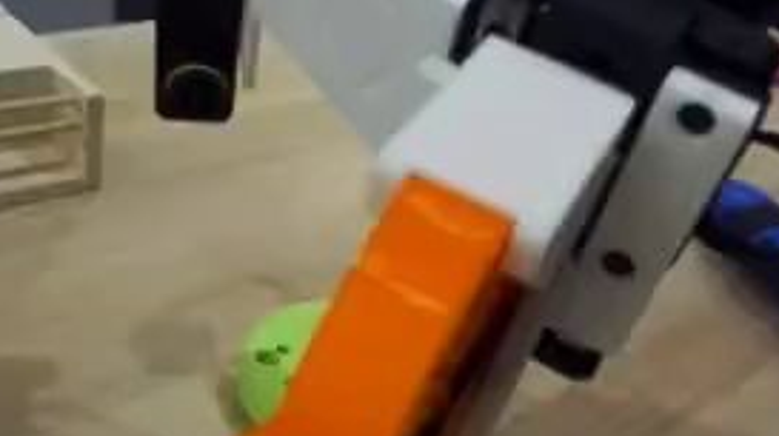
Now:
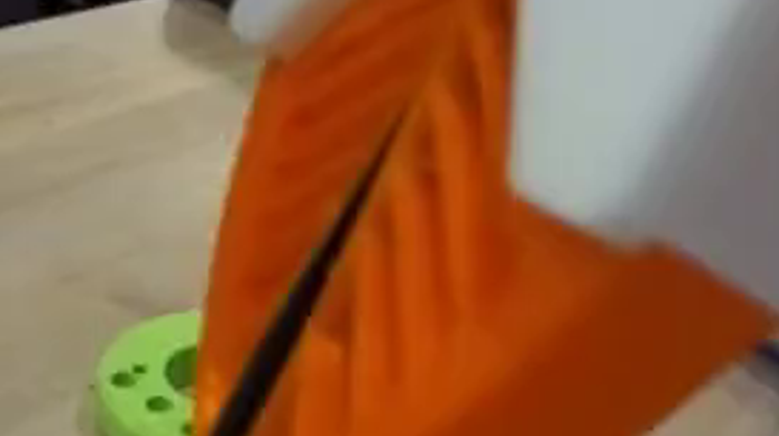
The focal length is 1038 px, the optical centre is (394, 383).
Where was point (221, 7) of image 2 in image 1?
hidden
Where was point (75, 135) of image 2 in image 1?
[237, 123]
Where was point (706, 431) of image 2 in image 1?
out of view
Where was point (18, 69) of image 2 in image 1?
hidden
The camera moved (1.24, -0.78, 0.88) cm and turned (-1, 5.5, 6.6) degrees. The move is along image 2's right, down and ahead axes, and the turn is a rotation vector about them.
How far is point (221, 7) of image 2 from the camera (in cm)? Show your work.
Match in image 1: hidden, so can't triangulate
Depth by eye ≈ 76.9 cm
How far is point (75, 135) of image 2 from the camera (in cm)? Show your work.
Match in image 1: (237, 123)
Lens distortion: small
Without the rotation = (237, 123) rotated by (1, -5.5, -6.6) degrees = (102, 124)
Parallax in x = 102 − 75 = 27 px
Pixels from centre = 102 − 394 = -292 px
Depth = (focal length × move right − pixels from centre × move ahead) / parallax = (1038 × 1.24 − (-292) × 0.88) / 27 = (1287.12 − (-256.96)) / 27 = 1544.08 / 27 = 57.2 cm
